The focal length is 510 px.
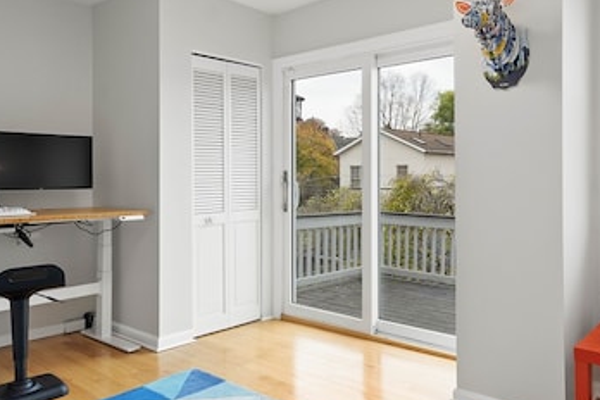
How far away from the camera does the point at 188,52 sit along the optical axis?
393 centimetres

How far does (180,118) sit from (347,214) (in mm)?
1417

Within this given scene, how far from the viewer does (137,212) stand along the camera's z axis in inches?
148

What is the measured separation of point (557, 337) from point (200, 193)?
2.79 meters

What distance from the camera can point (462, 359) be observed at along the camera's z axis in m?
2.60

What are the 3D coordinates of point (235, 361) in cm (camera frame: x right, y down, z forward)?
(-39, 105, 352)

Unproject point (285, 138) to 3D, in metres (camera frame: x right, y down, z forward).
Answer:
(-0.10, -0.53, 4.48)

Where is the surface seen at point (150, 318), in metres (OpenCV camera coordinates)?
(-1.01, 0.82, 3.89)

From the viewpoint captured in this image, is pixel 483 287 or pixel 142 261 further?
pixel 142 261

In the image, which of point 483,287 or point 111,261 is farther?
point 111,261

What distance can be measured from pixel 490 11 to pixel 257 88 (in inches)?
99.7

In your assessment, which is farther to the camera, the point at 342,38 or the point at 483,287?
the point at 342,38

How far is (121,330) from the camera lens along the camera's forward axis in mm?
4178

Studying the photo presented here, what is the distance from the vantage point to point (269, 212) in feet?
14.9

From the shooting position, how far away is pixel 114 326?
4248mm

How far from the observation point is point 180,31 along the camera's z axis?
153 inches

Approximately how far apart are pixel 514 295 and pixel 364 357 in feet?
4.42

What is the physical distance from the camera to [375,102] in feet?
12.4

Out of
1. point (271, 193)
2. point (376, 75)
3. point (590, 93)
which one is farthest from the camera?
point (271, 193)

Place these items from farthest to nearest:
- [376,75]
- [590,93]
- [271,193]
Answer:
1. [271,193]
2. [376,75]
3. [590,93]

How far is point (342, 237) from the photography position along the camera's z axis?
4109mm

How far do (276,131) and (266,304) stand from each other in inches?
58.0

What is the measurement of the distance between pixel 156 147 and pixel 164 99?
342 millimetres
